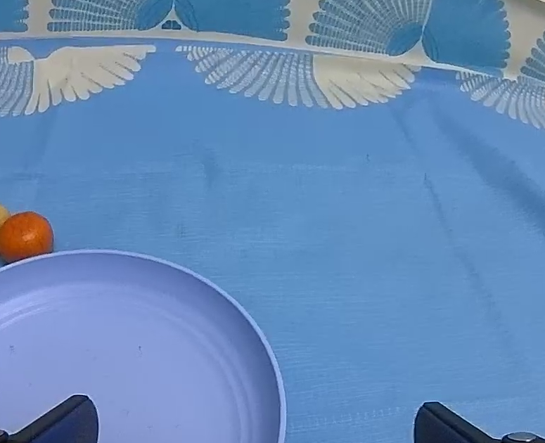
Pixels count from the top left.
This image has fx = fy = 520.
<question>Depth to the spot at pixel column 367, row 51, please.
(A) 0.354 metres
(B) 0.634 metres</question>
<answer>B</answer>
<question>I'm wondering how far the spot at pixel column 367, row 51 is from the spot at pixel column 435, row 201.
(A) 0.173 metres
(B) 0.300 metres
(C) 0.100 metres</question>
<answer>B</answer>
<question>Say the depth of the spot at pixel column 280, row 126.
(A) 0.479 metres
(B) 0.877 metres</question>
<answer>A</answer>
